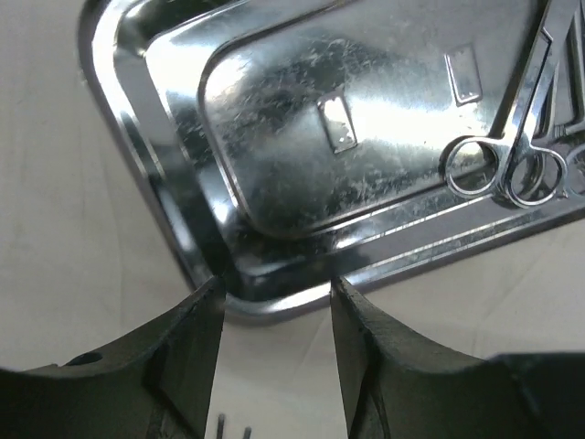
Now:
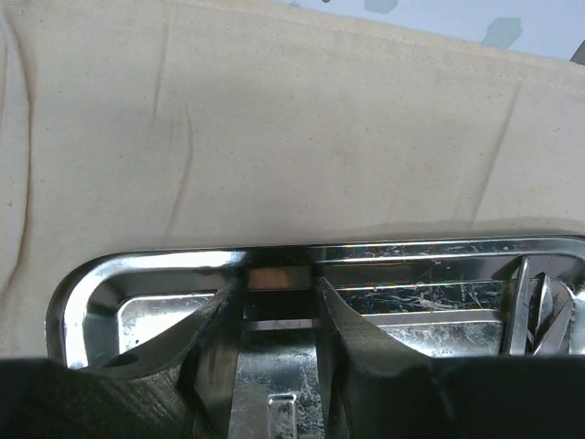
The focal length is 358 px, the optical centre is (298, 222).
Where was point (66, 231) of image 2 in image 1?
out of view
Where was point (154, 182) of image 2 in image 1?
out of view
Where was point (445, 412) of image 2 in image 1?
on the gripper
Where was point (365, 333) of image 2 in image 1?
on the gripper
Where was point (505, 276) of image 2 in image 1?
out of view
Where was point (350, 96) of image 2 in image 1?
out of view
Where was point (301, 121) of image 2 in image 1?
out of view
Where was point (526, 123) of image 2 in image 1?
out of view
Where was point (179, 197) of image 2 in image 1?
out of view
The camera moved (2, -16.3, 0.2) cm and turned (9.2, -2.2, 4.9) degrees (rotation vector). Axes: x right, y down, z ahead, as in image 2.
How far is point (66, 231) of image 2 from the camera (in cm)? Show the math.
Match in image 1: out of view, so can't triangulate
Depth ~ 14.9 cm
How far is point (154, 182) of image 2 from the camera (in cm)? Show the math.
Match in image 1: out of view, so can't triangulate
Depth ~ 14.7 cm
